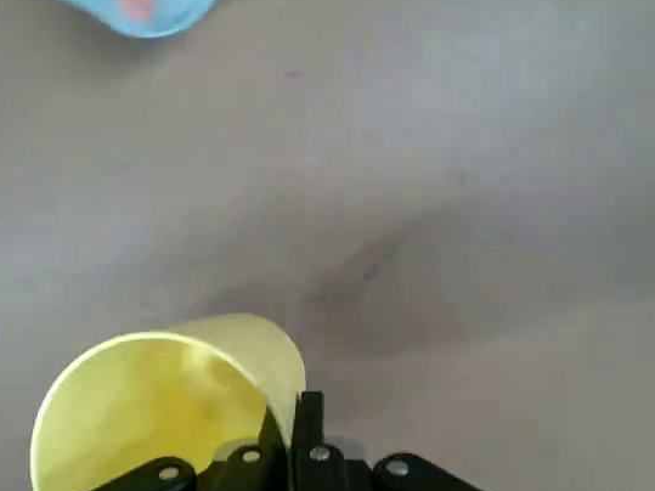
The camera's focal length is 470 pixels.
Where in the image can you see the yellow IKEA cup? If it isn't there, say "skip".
<168, 413>
